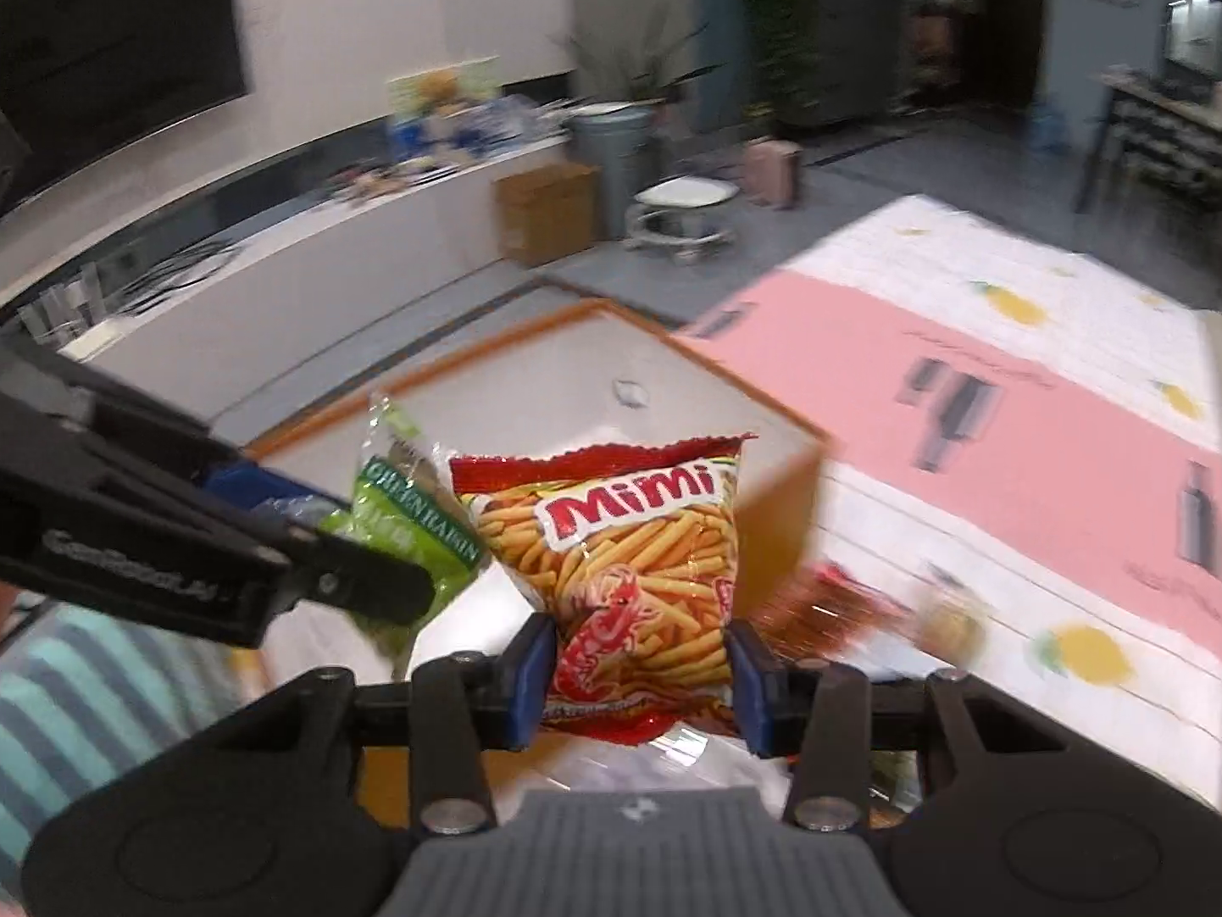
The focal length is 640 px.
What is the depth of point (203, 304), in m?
1.15
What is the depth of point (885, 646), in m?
0.34
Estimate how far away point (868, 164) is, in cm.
263.0
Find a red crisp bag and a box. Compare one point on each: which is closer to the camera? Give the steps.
Red crisp bag: at (625, 536), depth ≈ 13.4 cm
Box: at (546, 207), depth ≈ 163.7 cm
Compare the depths: 13.4 < 163.7
Answer: red crisp bag
